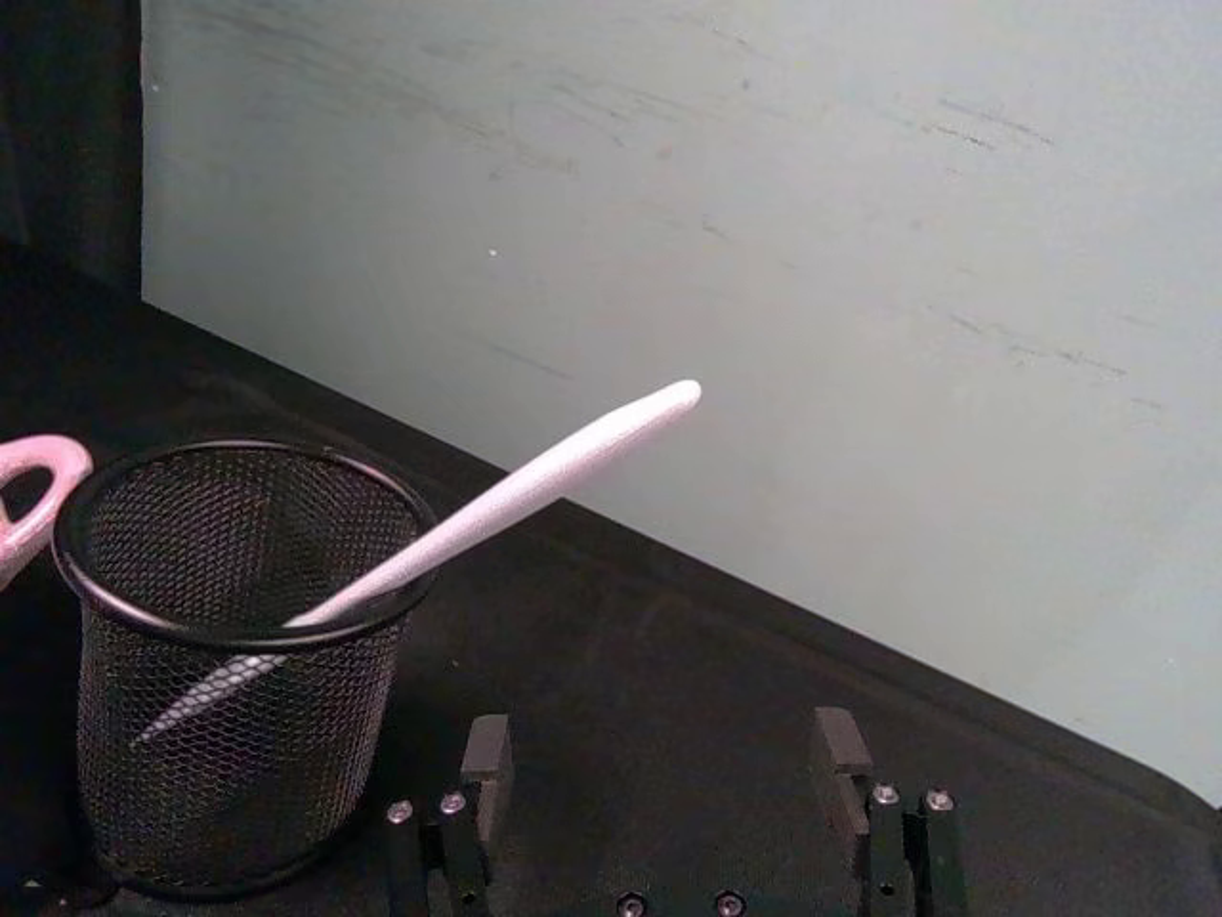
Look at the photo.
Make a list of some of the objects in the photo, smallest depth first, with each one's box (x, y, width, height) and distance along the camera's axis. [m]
1. white stick: [136, 380, 565, 361]; 0.172 m
2. black mesh pen holder: [55, 441, 378, 457]; 0.179 m

